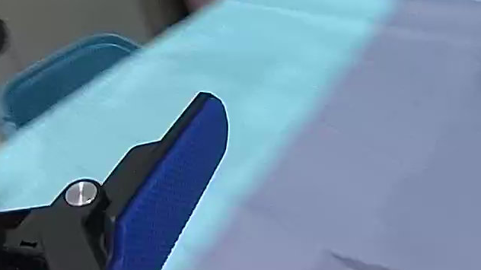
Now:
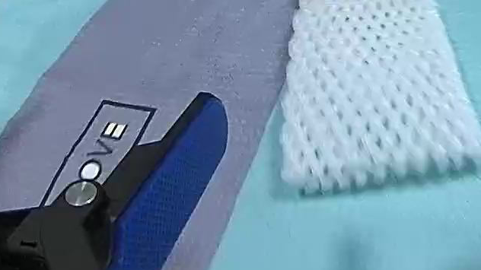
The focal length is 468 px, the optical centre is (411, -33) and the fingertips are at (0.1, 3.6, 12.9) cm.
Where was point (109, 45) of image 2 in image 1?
[321, 180]
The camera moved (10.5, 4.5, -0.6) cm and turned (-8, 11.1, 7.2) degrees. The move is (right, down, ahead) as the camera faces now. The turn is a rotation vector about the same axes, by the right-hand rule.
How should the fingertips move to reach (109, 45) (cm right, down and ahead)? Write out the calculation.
Match in image 1: (321, 180)
Lens distortion: too large to triangulate
Depth by eye: about 24.5 cm
Right of the camera: about -18.9 cm
Down from the camera: about 4.8 cm
Offset = (right, down, depth) - fingertips = (-18.9, 4.8, 24.5) - (0.1, 3.6, 12.9) = (-19.0, 1.2, 11.6) cm
If I closed now, would that point be between the fingertips? no
